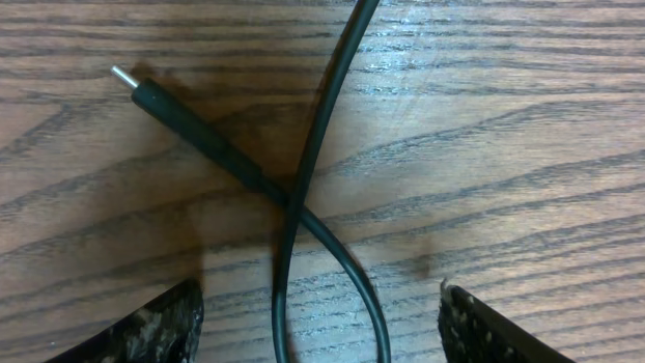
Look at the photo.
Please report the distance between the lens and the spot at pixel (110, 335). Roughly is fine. ~62 mm
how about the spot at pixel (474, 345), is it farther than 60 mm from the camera yes
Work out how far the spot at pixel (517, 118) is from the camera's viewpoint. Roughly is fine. ~95 mm
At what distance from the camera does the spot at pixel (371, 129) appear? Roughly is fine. ~94 mm
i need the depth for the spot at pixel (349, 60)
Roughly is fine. ~88 mm
